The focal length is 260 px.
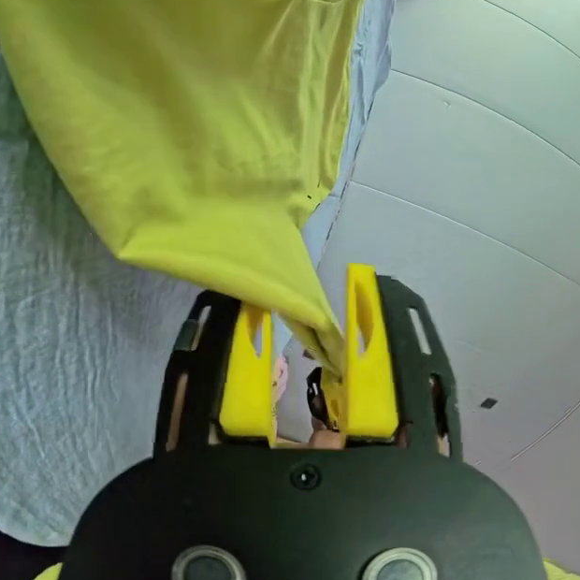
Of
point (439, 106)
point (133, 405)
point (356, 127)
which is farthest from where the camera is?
point (439, 106)

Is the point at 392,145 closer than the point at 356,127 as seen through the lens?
No

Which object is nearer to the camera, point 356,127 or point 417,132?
point 356,127

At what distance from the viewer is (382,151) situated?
119.1cm

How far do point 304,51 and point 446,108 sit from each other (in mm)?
1323

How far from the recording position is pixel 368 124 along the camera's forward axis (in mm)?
1142

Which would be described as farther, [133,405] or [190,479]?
[133,405]

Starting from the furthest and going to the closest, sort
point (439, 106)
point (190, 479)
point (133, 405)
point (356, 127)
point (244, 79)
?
point (439, 106) → point (356, 127) → point (133, 405) → point (244, 79) → point (190, 479)

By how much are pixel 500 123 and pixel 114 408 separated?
5.569 feet

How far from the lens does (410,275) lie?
4.847 ft

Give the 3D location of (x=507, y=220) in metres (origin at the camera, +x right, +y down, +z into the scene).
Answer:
(1.219, -0.374, 1.142)

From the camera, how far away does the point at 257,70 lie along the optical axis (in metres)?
0.137

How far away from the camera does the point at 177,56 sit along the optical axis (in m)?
0.079

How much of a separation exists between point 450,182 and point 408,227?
1.119 feet

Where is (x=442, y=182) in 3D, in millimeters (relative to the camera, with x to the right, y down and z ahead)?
(803, -556, 1176)

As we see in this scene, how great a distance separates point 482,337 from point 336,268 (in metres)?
1.145

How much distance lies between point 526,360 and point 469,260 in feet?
3.459

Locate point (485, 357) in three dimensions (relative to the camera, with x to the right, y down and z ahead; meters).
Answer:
(1.425, 0.522, 1.586)

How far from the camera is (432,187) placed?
1204 millimetres

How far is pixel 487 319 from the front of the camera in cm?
145.3

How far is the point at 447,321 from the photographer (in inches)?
61.04

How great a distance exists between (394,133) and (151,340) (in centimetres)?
140.8

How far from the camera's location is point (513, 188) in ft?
3.446
